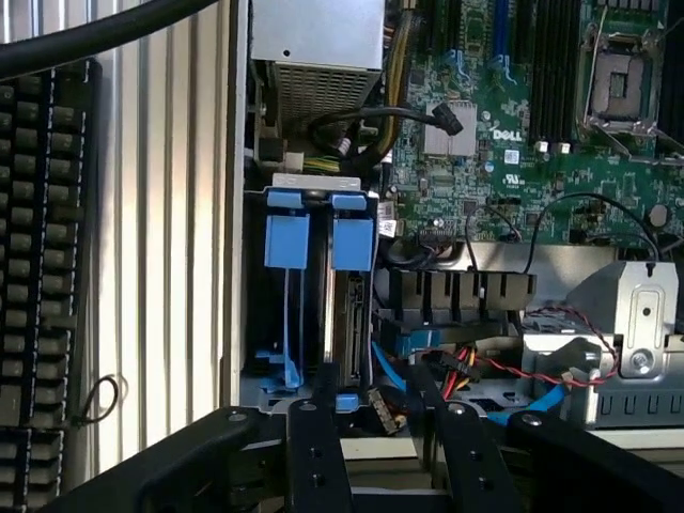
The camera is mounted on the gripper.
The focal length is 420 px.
Report the depth value at the disk at (350, 321). Answer in inches. Around 8.9 in.
Report the depth value at the black keyboard at (43, 267). Answer in inches. Around 12.5 in.
Estimate depth: point (175, 363). Answer in inches. Around 14.6 in.
Let me know the depth of point (78, 464). Answer in inches. Around 14.5 in.
Find the depth of point (296, 252). Answer in inches. Around 8.5 in.
What's the additional depth of point (234, 90) compared with point (538, 438), in inches? Around 3.7 in.
Please estimate how far the black keyboard at (43, 267) lies from the disk at (350, 321). Answer in inches. Around 9.9 in.
What's the depth to point (241, 17), in inches? Around 7.4 in.
